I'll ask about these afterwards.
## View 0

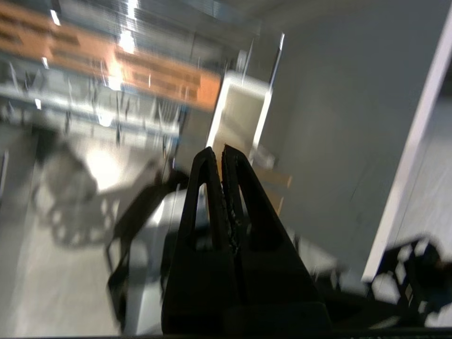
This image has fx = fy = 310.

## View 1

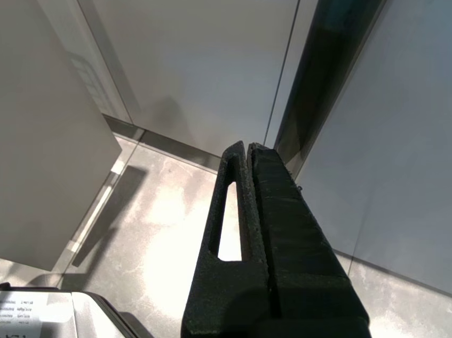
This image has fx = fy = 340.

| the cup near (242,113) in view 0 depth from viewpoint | 45.3 centimeters. |
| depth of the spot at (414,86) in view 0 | 29.2 centimeters. |
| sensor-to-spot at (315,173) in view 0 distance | 39.1 centimeters. |
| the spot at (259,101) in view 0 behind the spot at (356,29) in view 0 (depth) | 6.5 centimeters. |
